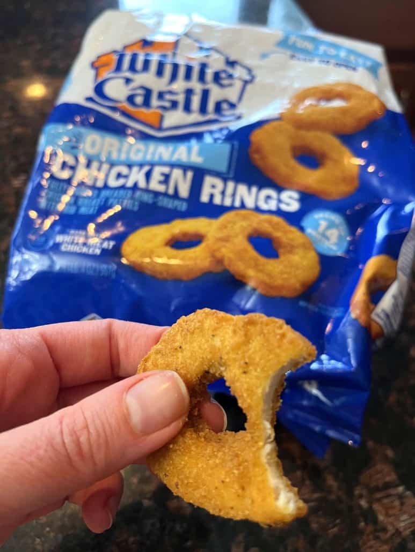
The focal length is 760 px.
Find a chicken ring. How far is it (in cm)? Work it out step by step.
Location: (254, 386)
Edge pixels: (224, 313), (236, 519)
Apparent size = √((236 − 224)² + (519 − 313)²) = 206 px
Real size ≈ 6.3 cm
Distance = focal length × real size / apparent size = 760 × 6.3 / 206 = 23.2 cm
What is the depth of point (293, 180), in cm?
34.5
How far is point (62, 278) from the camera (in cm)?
32.7
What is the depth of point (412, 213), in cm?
32.7
